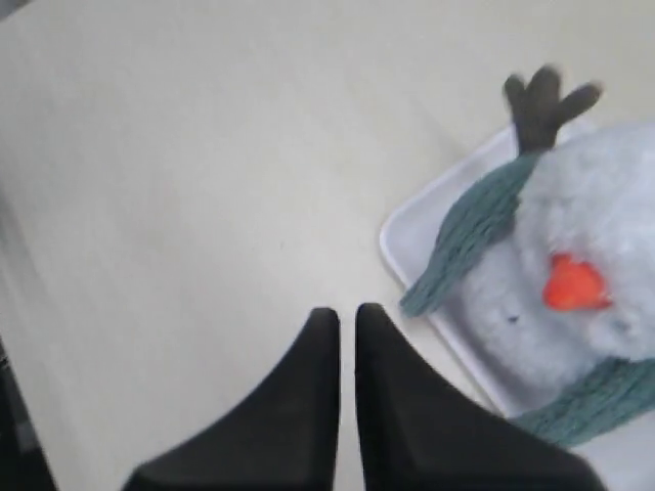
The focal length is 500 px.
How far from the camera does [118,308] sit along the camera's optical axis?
16.97 inches

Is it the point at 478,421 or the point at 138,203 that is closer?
the point at 478,421

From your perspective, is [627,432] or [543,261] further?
[627,432]

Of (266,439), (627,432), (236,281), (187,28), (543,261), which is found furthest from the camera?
(187,28)

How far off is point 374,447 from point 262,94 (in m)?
0.448

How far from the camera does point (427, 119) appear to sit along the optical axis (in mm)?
457

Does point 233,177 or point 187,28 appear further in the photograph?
point 187,28

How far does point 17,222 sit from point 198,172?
176 millimetres

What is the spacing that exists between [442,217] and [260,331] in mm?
177

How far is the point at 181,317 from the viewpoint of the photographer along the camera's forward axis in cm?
42.0

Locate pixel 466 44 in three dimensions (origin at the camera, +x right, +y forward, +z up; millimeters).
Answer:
(132, 480, 171)

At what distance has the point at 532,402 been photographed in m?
0.356

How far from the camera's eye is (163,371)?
0.405 meters

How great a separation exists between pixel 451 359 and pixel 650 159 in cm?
21.6

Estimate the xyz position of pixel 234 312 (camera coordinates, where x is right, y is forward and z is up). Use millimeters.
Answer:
(-75, 415, -72)

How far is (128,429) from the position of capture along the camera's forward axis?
0.392 m

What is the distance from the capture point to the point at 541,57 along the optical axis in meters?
0.462

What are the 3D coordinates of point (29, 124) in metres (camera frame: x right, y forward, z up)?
(-0.304, 0.522, 0.104)

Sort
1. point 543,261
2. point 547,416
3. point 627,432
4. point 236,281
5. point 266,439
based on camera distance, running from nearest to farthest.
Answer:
point 266,439
point 543,261
point 547,416
point 627,432
point 236,281

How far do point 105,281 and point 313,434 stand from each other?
1.388 ft

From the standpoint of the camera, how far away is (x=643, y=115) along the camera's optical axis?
42.8cm

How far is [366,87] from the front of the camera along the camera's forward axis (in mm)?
479

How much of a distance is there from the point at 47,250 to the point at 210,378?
0.200 m
